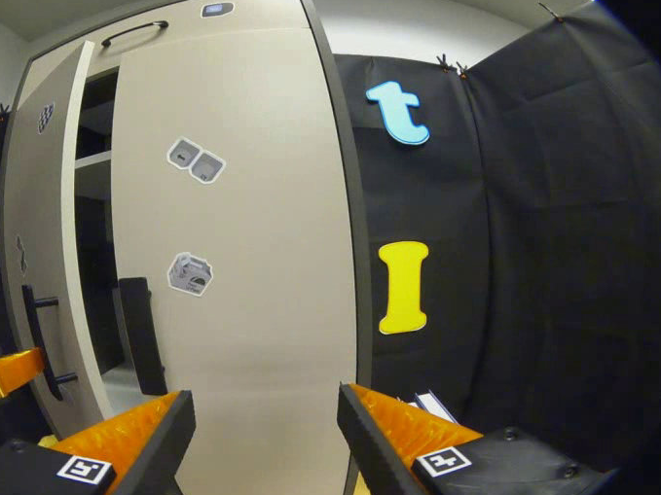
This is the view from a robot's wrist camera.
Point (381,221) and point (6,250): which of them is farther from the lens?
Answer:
point (381,221)
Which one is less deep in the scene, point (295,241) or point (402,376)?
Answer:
point (295,241)
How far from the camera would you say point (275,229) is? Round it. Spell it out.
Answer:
thirty-one centimetres
